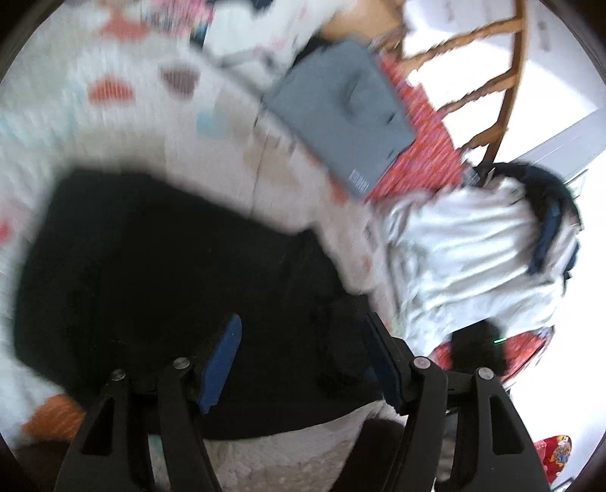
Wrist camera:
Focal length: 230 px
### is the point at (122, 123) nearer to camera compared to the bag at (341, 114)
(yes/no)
Yes.

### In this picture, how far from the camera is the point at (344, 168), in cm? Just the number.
53.1

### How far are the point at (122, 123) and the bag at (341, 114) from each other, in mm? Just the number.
435

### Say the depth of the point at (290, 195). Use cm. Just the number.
33.3

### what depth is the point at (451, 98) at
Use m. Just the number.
0.603

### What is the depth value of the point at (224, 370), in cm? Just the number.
8.6

